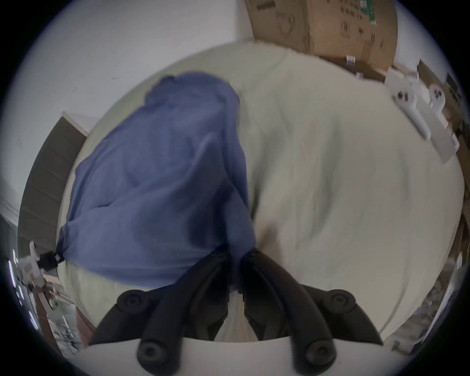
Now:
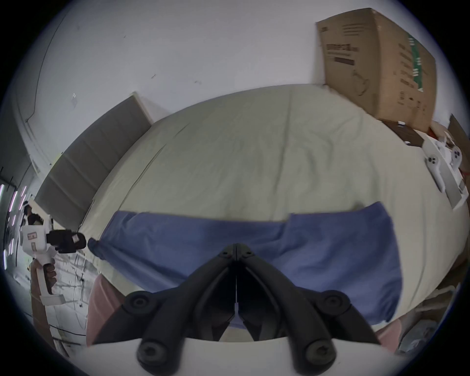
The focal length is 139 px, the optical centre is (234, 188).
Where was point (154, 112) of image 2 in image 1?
[86, 123]
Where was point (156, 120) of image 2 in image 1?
[89, 130]
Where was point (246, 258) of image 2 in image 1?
on the gripper
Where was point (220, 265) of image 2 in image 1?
on the gripper
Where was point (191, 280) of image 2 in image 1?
on the gripper
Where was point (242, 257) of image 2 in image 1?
on the gripper
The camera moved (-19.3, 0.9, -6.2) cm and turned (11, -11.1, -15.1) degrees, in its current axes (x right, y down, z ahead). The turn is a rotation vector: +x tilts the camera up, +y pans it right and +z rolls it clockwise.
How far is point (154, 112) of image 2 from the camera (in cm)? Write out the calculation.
Same point in image 1: (86, 123)
Lens distortion: too large to triangulate
Estimated depth: about 101.7 cm
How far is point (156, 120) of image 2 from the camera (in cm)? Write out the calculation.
Same point in image 1: (89, 130)
Lens distortion: too large to triangulate
Estimated depth: about 108.0 cm
